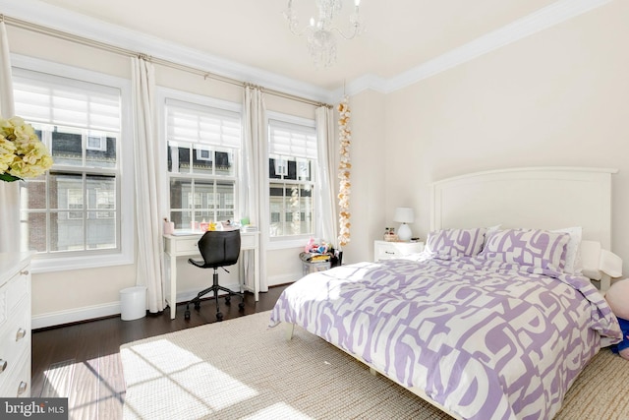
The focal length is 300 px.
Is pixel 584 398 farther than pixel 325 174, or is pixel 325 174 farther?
pixel 325 174

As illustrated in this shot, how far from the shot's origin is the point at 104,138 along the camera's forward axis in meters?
3.24

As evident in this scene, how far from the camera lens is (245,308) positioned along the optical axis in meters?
3.46

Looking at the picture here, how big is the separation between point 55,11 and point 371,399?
421 centimetres

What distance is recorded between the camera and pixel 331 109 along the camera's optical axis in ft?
16.1

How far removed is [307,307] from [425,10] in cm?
294

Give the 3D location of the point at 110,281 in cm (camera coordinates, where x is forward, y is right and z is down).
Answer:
(320, -218, 77)

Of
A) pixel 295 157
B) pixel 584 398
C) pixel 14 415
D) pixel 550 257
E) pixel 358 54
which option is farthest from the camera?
pixel 295 157

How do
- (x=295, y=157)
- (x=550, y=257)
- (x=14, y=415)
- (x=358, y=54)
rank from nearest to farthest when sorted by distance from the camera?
(x=14, y=415), (x=550, y=257), (x=358, y=54), (x=295, y=157)

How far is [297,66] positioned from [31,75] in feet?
9.11

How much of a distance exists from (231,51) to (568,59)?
354cm

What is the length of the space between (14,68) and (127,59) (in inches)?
37.4

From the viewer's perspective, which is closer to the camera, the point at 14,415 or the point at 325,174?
the point at 14,415

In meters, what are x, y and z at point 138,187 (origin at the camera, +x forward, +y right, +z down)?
(3.24, -1.91, -0.24)

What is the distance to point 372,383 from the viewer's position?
6.33 feet

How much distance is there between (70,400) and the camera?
1768 mm

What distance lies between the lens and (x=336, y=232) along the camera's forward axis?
189 inches

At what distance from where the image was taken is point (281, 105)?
4473 mm

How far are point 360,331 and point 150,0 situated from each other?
331 cm

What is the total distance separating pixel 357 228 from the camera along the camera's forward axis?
4.53 metres

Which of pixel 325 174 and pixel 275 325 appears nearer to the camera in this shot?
pixel 275 325

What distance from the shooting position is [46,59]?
2.88 meters

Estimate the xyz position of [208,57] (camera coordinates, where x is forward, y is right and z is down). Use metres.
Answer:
(3.70, -1.30, -1.88)
